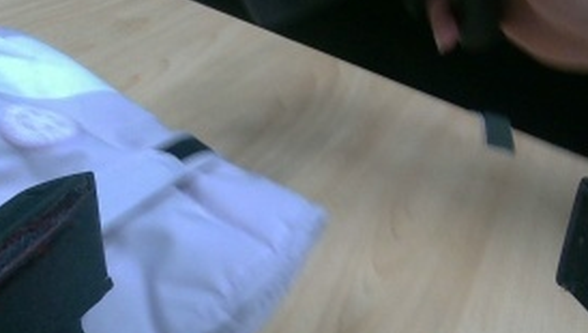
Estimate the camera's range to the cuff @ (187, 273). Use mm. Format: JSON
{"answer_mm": 150}
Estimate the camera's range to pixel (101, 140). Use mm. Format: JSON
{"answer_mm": 189}
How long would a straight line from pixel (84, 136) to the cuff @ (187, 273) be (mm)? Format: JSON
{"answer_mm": 77}
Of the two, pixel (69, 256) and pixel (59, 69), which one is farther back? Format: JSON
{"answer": "pixel (59, 69)"}
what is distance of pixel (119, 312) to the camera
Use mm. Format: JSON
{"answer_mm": 136}
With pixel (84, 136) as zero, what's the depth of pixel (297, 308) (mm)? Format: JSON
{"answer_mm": 39}
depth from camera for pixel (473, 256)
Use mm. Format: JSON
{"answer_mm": 265}
